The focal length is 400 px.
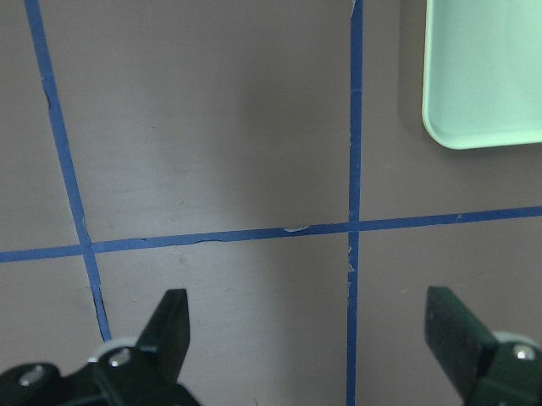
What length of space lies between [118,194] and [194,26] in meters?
0.150

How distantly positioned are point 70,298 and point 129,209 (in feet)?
0.345

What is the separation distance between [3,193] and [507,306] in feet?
1.592

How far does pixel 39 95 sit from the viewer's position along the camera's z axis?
1.001ft

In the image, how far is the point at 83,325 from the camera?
1.219 ft

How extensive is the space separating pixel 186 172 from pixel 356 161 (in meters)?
0.146

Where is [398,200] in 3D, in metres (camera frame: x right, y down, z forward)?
(0.109, -0.001, 0.360)

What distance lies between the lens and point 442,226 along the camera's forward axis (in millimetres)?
372

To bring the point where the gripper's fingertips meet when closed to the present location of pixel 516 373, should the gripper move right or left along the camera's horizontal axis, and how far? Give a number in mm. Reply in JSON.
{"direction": "right", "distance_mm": 44}

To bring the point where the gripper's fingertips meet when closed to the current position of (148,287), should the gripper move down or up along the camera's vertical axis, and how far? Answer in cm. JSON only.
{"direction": "down", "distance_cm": 4.0}

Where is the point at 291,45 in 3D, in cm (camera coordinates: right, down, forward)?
(1.1, -12.3, 31.0)

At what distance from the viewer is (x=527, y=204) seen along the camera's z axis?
37.2cm

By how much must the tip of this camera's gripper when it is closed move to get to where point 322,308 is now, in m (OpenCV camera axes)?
(0.032, 0.066, 0.229)

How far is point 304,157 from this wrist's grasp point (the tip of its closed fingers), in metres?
0.196

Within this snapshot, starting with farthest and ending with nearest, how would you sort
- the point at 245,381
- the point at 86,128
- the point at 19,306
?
the point at 245,381, the point at 19,306, the point at 86,128

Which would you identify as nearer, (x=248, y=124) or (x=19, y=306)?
(x=248, y=124)

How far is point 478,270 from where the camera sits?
39.1cm

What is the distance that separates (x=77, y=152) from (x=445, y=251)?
1.117 ft

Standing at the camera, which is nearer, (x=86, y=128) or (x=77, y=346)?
(x=86, y=128)

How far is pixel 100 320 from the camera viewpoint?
1.218 ft

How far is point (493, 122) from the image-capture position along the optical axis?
1.126 ft

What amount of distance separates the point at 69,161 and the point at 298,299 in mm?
236

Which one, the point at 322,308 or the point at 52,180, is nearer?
the point at 52,180

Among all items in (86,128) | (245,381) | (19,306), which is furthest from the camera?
(245,381)

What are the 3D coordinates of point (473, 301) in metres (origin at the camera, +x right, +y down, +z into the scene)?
(0.199, 0.102, 0.402)

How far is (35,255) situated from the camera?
1.134 feet

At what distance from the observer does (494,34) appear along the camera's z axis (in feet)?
1.051
